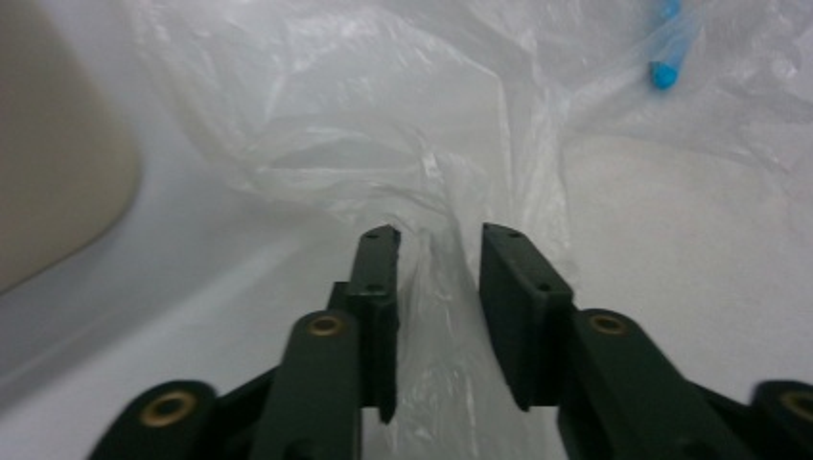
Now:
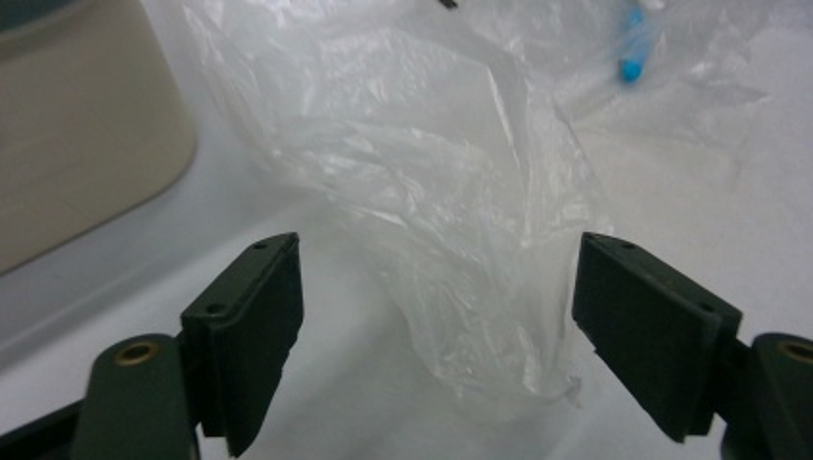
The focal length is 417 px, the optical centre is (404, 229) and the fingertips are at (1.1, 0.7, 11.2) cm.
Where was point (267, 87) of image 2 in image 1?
[225, 76]
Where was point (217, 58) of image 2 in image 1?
[160, 36]
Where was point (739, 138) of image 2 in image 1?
[789, 158]
